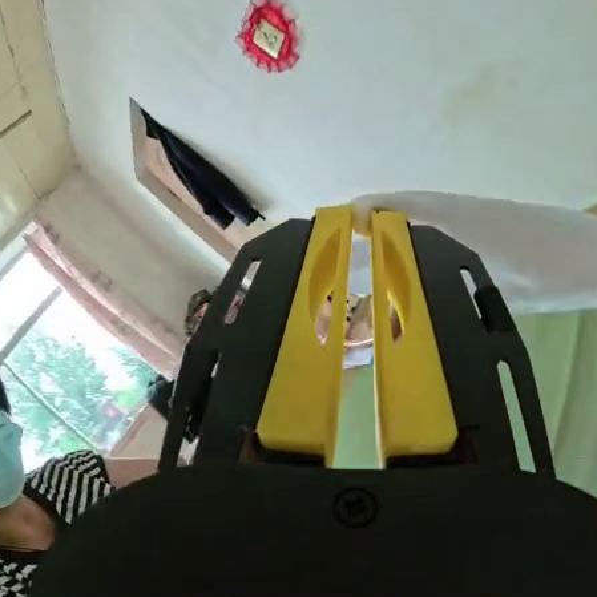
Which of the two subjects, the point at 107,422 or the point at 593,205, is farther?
the point at 107,422

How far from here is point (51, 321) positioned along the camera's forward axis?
3591 millimetres

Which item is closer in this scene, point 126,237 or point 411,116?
point 411,116

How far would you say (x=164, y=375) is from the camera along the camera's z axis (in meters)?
3.747

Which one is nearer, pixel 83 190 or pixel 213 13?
pixel 213 13

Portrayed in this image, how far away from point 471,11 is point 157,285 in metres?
3.704

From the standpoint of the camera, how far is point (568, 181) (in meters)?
0.882

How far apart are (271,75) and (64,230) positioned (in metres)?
3.378

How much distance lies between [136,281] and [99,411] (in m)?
1.416

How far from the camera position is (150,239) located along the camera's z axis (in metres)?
3.841

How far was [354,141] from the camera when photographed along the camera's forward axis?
49.38 inches

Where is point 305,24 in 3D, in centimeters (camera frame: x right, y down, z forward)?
(-0.4, -82.4, 93.5)

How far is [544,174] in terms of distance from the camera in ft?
3.012

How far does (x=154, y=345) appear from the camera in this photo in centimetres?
372.1

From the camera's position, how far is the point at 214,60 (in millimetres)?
1278

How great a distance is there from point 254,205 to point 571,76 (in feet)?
5.809

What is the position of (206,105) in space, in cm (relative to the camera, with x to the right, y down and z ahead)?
(-45.3, -86.8, 155.7)

